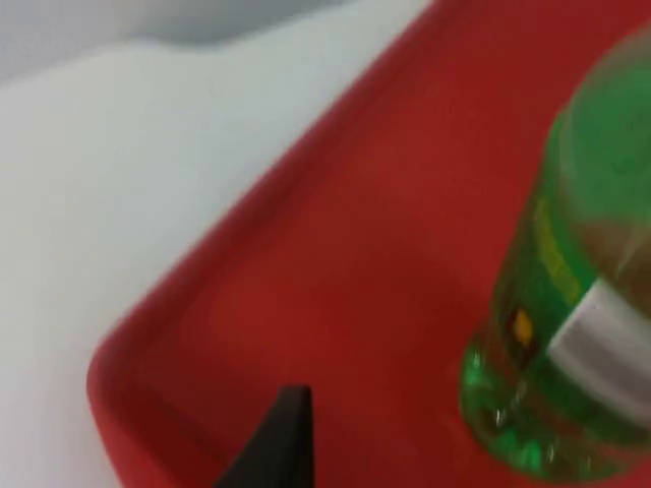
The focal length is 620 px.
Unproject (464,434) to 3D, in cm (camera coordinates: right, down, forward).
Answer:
(5.0, 6.6, 23.2)

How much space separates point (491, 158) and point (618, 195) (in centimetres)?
20.8

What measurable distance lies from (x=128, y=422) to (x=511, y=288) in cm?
15.4

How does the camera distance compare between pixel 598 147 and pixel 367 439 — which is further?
pixel 367 439

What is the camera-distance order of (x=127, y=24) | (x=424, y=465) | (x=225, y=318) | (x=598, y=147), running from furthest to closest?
(x=127, y=24) → (x=225, y=318) → (x=424, y=465) → (x=598, y=147)

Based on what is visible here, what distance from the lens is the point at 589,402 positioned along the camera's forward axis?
0.404 ft

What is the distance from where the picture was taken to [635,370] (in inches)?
3.99

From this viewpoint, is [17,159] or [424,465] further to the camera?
[17,159]

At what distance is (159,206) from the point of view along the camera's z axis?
291 mm

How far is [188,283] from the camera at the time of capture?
264mm

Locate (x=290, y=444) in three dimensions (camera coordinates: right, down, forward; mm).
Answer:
(-6, 28, 91)

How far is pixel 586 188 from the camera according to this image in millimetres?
91

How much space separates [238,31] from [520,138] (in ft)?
0.556

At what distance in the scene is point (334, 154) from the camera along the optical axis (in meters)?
0.292

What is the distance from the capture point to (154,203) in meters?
0.292

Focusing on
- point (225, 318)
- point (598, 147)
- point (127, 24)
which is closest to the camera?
point (598, 147)

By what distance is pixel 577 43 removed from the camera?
1.032 feet

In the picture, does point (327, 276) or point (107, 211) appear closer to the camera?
point (327, 276)

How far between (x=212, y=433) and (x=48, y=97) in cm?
20.4

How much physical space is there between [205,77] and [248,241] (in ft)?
0.343

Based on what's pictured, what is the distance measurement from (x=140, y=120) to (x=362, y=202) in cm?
12.4

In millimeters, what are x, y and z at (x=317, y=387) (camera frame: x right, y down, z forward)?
(-5, 52, 243)

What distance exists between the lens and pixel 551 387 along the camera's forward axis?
134mm
